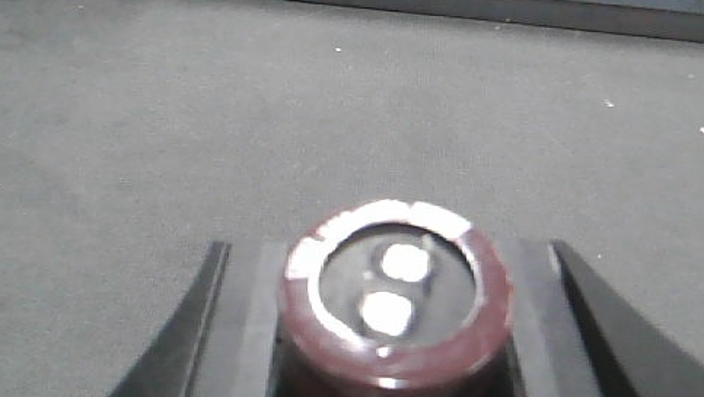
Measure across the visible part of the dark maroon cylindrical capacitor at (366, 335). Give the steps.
Actual size ≈ 2.6 cm
Endpoints: (283, 335), (507, 335)
Size in pixels = 507 − 283 = 224 px
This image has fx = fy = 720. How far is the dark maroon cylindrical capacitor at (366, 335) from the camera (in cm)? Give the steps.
Depth = focal length × actual size ÷ size in pixels = 720 × 2.6 ÷ 224 = 8.4 cm
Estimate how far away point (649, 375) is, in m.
0.08
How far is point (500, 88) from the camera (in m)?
0.77
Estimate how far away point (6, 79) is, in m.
0.71
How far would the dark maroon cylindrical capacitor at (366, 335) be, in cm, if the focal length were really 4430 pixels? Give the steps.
Depth = focal length × actual size ÷ size in pixels = 4430 × 2.6 ÷ 224 = 51.4 cm
